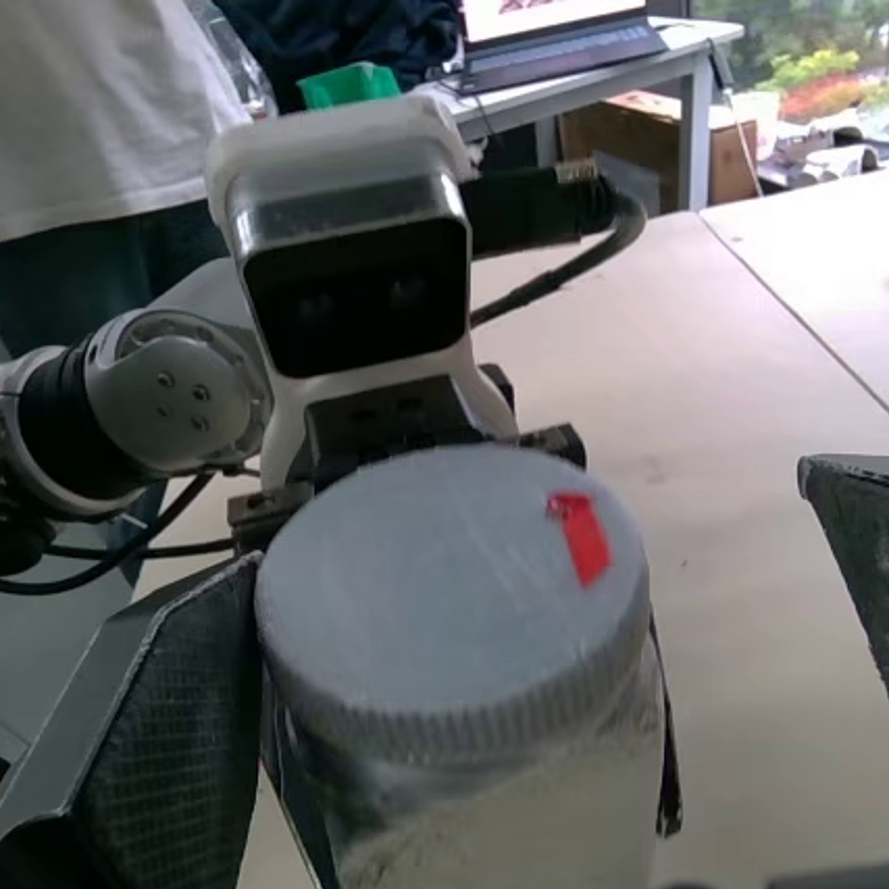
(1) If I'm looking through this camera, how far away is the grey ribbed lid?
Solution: 9.1 centimeters
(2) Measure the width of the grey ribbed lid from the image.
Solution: 4.3 centimeters
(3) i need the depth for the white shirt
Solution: 91.8 centimeters
